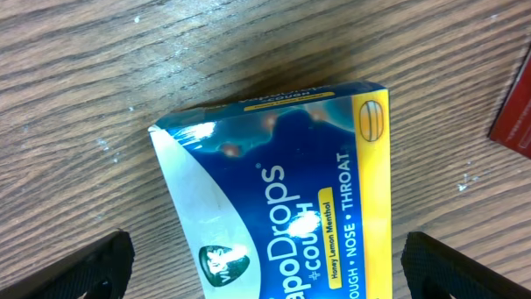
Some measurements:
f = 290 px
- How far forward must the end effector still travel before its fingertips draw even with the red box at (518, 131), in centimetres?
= 3.8
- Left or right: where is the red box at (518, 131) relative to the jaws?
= right
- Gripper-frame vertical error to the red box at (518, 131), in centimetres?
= up by 2.7
